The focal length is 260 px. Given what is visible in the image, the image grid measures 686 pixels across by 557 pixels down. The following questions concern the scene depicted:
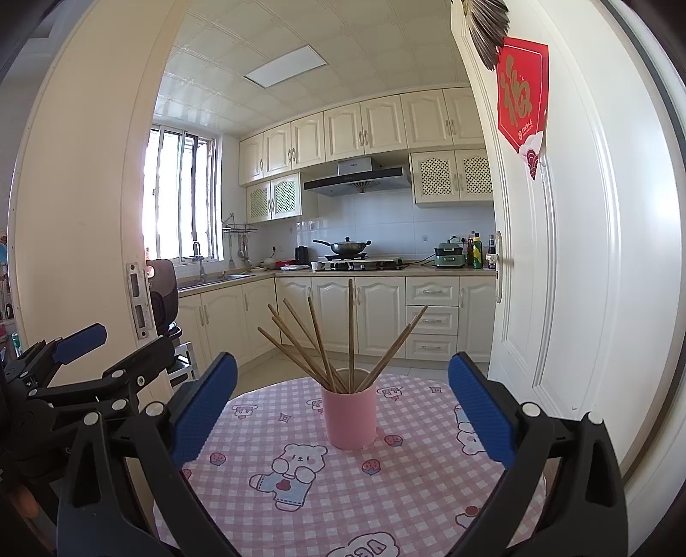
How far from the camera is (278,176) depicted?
2516 mm

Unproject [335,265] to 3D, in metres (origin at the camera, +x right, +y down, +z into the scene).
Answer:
(-0.054, -0.114, 2.328)

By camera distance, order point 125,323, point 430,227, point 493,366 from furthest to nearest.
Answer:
point 430,227 → point 493,366 → point 125,323

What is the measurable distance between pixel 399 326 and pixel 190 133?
2714mm

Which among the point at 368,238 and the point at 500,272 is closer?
the point at 500,272

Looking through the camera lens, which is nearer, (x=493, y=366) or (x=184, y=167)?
(x=493, y=366)

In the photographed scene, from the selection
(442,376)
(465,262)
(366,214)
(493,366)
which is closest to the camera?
(493,366)

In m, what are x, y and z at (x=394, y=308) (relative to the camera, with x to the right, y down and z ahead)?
(0.399, 0.227, 1.979)

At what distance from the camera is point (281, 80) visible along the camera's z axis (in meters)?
1.592

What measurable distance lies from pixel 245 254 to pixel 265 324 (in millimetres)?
935

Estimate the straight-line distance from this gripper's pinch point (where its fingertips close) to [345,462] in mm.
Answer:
289

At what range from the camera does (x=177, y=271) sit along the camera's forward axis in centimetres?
201.8

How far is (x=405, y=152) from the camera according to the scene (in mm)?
1975

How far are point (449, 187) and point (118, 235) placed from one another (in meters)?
2.113

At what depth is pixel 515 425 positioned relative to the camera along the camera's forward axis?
64 mm

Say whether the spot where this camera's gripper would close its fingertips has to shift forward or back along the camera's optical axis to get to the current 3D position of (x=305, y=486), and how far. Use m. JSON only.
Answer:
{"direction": "forward", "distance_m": 0.134}

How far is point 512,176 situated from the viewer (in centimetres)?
61.4

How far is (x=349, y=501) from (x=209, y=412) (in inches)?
10.71

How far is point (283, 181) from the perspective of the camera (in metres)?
2.533

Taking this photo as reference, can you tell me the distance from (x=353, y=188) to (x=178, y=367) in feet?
6.535

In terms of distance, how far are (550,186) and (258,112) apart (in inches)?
98.71

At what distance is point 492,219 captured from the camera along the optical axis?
2007 millimetres

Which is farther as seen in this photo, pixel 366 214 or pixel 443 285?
pixel 366 214

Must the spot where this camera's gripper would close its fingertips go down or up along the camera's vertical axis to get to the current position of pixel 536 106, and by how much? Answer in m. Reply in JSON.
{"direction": "up", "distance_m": 0.394}

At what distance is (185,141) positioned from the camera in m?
2.033

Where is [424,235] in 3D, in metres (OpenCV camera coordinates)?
(0.752, -0.391, 2.312)

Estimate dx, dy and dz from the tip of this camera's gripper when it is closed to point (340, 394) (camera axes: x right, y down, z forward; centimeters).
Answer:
(-0.3, 11.6, 19.6)
